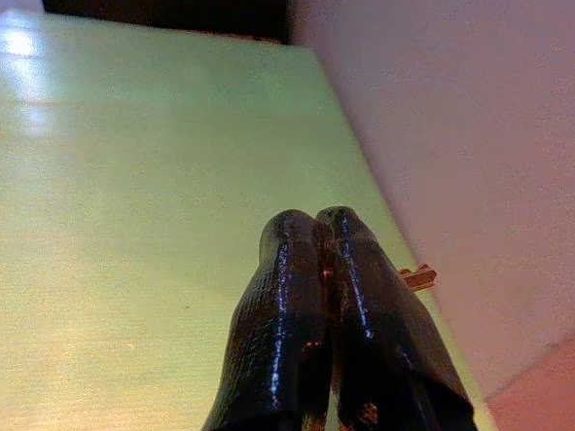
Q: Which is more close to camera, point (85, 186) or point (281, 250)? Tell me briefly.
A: Looks like point (281, 250).
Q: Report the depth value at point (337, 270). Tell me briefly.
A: Maybe 0.071 m.
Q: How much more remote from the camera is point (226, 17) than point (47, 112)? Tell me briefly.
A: Roughly 0.459 m farther from the camera.
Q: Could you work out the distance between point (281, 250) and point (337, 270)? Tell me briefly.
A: ~0.011 m
